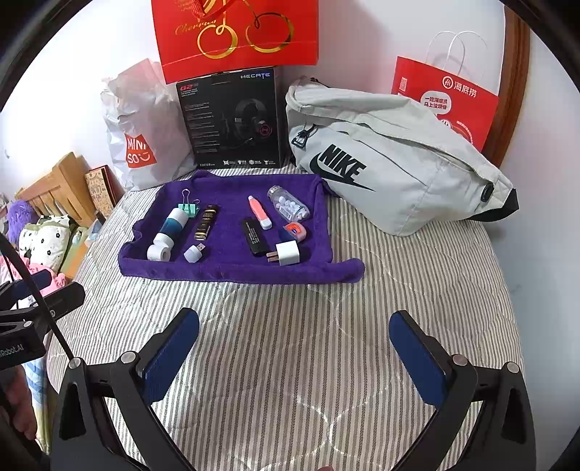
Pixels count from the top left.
Measure the pink pen at pixel column 260, row 212 to the small USB plug at pixel column 194, row 253, straight line. Answer in cm. 12.6 centimeters
The purple towel at pixel column 232, row 270 to the dark gold-labelled bottle at pixel column 207, row 222, how far, in cm? 13.2 centimeters
Camera distance of the small USB plug at pixel column 194, row 253, in cm? 30.8 centimeters
